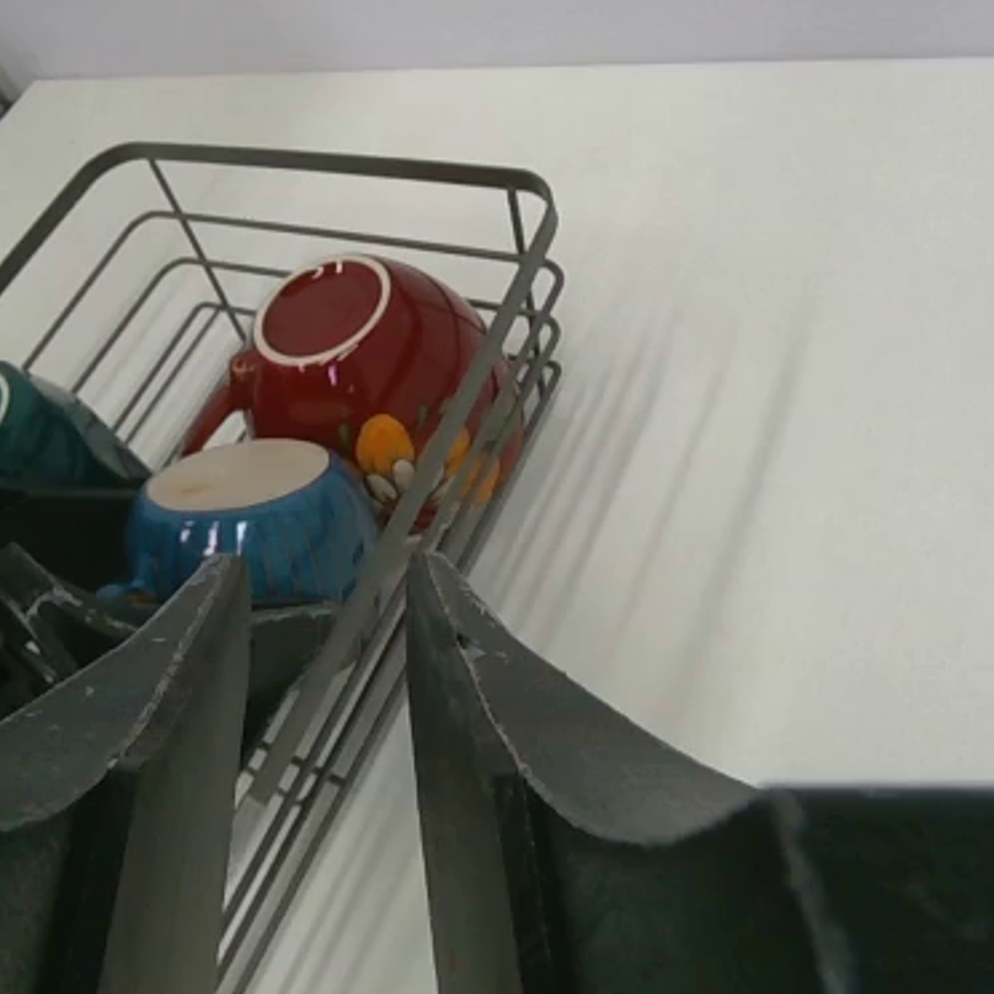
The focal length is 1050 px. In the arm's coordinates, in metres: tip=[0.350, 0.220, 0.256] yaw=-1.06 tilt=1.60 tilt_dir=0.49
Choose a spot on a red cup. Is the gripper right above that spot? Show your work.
Red cup: pixel (356, 364)
Spot straight below the gripper: (612, 991)
Offset right in the picture ≈ -0.040 m
Offset up in the picture ≈ 0.177 m
Picture right, in the arm's axes = (cos(yaw), sin(yaw)) = (cos(-1.06), sin(-1.06)) = (0.489, -0.872)
Picture up, in the arm's axes = (-sin(yaw), cos(yaw)) = (0.872, 0.489)
Move = offset right × picture right + offset up × picture up = -0.040 × (0.489, -0.872) + 0.177 × (0.872, 0.489) = (0.135, 0.121) m
Goal = tip + move = (0.350, 0.220) + (0.135, 0.121) = (0.485, 0.341) m
Distance to move = √(0.135² + 0.121²) = 0.181 m
Lined up (within 0.02 m)? 0.181 ≥ 0.02, so no
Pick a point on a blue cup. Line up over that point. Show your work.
Blue cup: pixel (279, 503)
Spot straight below the gripper: (612, 991)
Offset right in the picture ≈ -0.063 m
Offset up in the picture ≈ 0.115 m
Picture right, in the arm's axes = (cos(yaw), sin(yaw)) = (cos(-1.06), sin(-1.06)) = (0.489, -0.872)
Picture up, in the arm's axes = (-sin(yaw), cos(yaw)) = (0.872, 0.489)
Move = offset right × picture right + offset up × picture up = -0.063 × (0.489, -0.872) + 0.115 × (0.872, 0.489) = (0.069, 0.111) m
Goal = tip + move = (0.350, 0.220) + (0.069, 0.111) = (0.419, 0.331) m
Distance to move = √(0.069² + 0.111²) = 0.131 m
Already lined up (within 0.02 m)? 0.131 ≥ 0.02, so no
